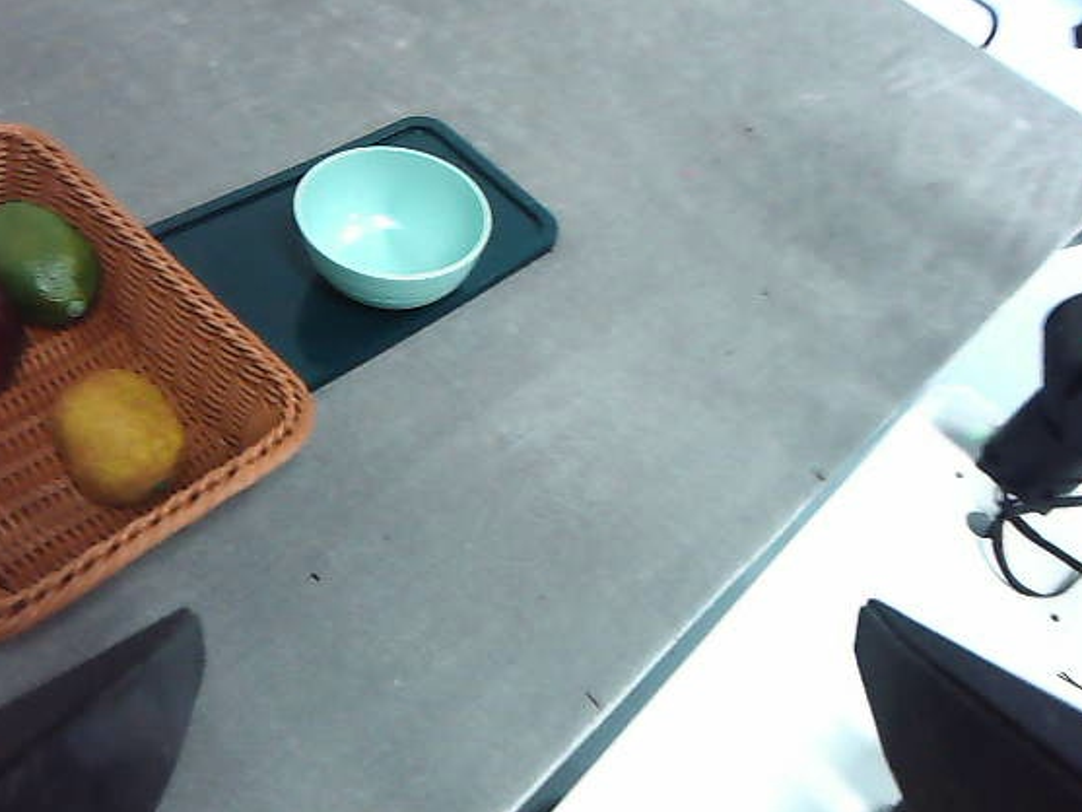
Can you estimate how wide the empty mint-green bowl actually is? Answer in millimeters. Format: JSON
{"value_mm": 125}
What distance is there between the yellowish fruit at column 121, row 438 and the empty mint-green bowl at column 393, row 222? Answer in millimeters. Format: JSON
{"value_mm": 255}
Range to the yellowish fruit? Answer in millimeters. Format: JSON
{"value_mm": 426}
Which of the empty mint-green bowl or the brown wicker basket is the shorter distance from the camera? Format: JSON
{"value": "brown wicker basket"}
